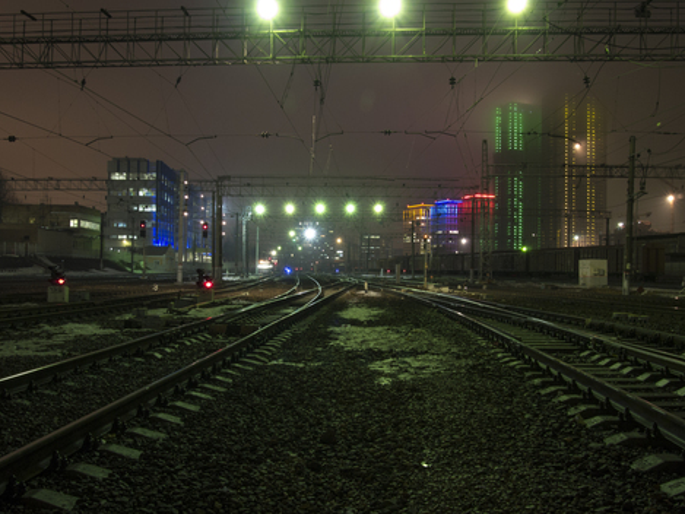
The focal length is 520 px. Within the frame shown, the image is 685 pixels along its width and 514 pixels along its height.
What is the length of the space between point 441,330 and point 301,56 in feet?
38.0

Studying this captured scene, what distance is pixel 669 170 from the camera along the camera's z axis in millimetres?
37978

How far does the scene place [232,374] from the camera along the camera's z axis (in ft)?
24.8

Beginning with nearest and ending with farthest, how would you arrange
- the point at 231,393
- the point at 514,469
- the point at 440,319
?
the point at 514,469 → the point at 231,393 → the point at 440,319

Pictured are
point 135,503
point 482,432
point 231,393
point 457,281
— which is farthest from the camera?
point 457,281

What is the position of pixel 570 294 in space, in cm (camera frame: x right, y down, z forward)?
(1298, 213, 2953)

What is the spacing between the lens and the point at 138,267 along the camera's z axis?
7750cm

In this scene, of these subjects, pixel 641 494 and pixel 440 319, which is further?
pixel 440 319

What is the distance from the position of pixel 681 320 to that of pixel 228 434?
15.0m

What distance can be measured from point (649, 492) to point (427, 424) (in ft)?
7.15

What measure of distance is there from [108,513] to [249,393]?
3.37m

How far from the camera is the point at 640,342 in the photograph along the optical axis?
1046 centimetres

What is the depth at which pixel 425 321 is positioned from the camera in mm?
15118

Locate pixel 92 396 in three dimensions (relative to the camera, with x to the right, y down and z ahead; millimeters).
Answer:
(-2951, 1652, 6174)

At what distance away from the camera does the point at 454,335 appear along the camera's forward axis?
12272 millimetres

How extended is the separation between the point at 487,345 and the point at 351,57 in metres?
12.8

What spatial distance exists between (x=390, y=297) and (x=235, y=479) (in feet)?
74.3

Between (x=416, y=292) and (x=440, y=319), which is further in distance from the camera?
(x=416, y=292)

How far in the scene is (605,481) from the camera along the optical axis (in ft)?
12.4

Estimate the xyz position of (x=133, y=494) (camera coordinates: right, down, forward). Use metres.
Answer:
(-1.44, 1.63, 3.57)

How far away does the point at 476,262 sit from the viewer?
70.2m

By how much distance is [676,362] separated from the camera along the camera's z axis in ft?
22.1

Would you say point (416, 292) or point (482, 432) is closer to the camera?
point (482, 432)
